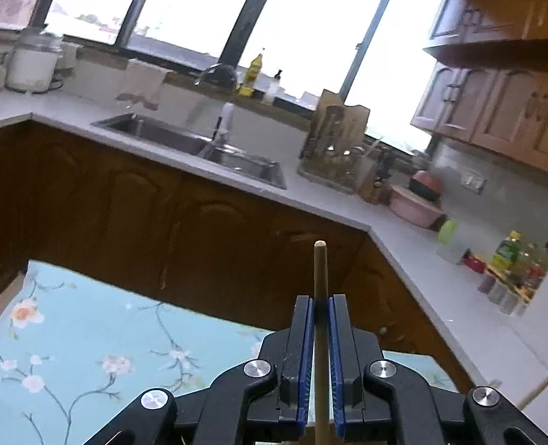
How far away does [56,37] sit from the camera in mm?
1165

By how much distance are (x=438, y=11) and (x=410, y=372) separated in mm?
2003

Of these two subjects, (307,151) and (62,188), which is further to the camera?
(307,151)

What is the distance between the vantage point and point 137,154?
109.1 cm

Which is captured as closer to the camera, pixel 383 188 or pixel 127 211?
pixel 127 211

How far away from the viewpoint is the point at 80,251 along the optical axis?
1218 mm

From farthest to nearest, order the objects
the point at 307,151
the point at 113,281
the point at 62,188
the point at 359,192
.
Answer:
the point at 359,192, the point at 307,151, the point at 113,281, the point at 62,188

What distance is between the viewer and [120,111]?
1.46 meters

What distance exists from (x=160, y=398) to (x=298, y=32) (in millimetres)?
1891

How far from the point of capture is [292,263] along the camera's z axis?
1291 mm

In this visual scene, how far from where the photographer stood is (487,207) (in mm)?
1311

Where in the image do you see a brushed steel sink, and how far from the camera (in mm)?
(203, 140), 1503 mm

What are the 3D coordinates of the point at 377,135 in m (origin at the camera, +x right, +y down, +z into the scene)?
(0.598, -0.512, 1.846)

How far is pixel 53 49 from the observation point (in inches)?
46.30

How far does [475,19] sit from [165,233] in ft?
5.22

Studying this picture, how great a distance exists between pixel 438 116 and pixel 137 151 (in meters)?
1.34

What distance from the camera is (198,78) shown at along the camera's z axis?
4.966 ft

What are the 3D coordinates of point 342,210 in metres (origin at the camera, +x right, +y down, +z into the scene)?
(0.267, -0.046, 1.301)
